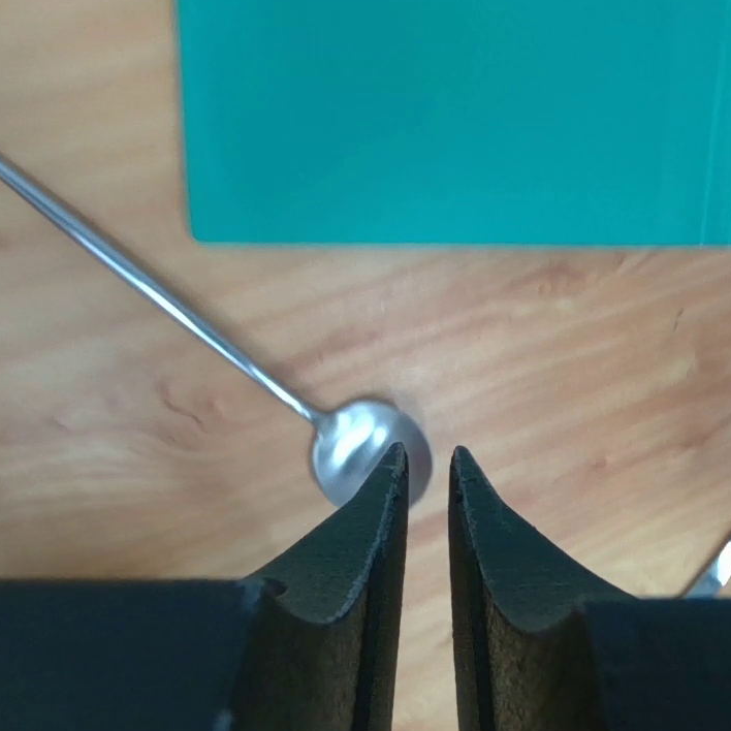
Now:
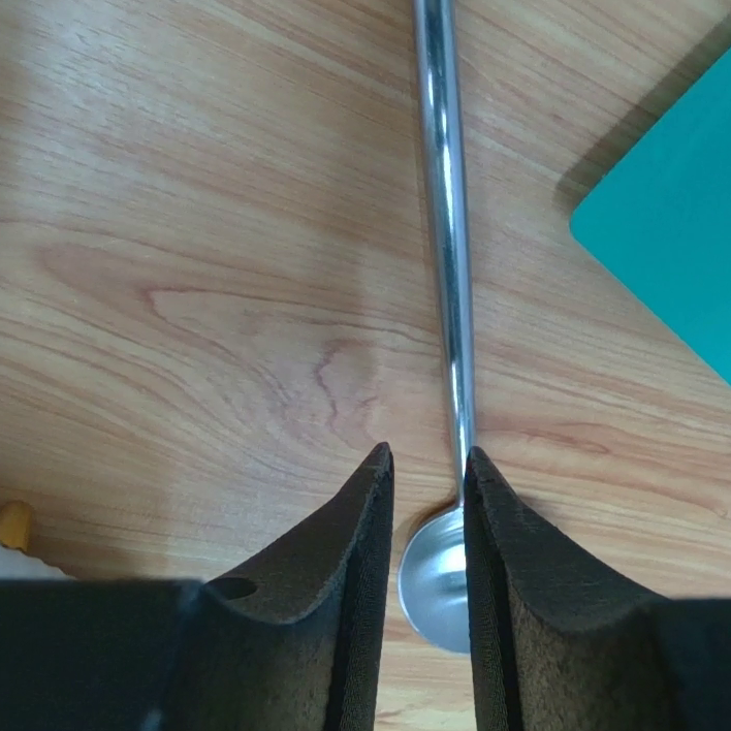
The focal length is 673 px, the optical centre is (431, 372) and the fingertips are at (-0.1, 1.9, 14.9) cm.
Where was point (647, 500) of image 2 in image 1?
[442, 345]
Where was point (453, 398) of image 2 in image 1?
[247, 366]
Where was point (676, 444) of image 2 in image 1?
[415, 300]
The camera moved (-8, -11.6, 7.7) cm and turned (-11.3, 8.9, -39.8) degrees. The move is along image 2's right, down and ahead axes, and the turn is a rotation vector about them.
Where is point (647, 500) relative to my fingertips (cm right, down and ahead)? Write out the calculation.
Same point in image 1: (442, 345)
Lens distortion: small
With the camera's turn undone = (442, 345) rotated by (11.3, -8.9, 39.8) degrees = (405, 197)
Disparity in y = 197 − 500 = -303 px
Pixels from centre = 197 − 372 = -175 px
Depth = (focal length × move down − pixels from centre × move ahead) / disparity = (673 × (-11.6) − (-175) × 7.7) / (-303) = (-7806.8 − (-1347.5)) / (-303) = -6459.3 / (-303) = 21.3 cm
Right of the camera = (x − centre x) × depth / focal length = (647 − 431) × 21.3 / 673 = 6.8 cm
Down from the camera = (y − centre y) × depth / focal length = (500 − 372) × 21.3 / 673 = 4.1 cm
From the fingertips = (right, down, depth) − fingertips = (6.8, 4.1, 21.3) − (-0.1, 1.9, 14.9) = (6.9, 2.2, 6.4) cm
If I closed now, would that point be between the fingertips? no
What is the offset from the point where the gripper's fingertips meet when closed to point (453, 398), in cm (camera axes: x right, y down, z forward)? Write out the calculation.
Same point in image 1: (247, 366)
Lens distortion: small
With the camera's turn undone = (247, 366) rotated by (11.3, -8.9, 39.8) degrees = (226, 72)
Disparity in y = 72 − 398 = -326 px
Pixels from centre = 72 − 372 = -300 px
Depth = (focal length × move down − pixels from centre × move ahead) / disparity = (673 × (-11.6) − (-300) × 7.7) / (-326) = (-7806.8 − (-2310)) / (-326) = -5496.8 / (-326) = 16.9 cm
Right of the camera = (x − centre x) × depth / focal length = (453 − 431) × 16.9 / 673 = 0.6 cm
Down from the camera = (y − centre y) × depth / focal length = (398 − 372) × 16.9 / 673 = 0.7 cm
From the fingertips = (right, down, depth) − fingertips = (0.6, 0.7, 16.9) − (-0.1, 1.9, 14.9) = (0.7, -1.2, 2.0) cm
If I closed now, would that point be between the fingertips? no
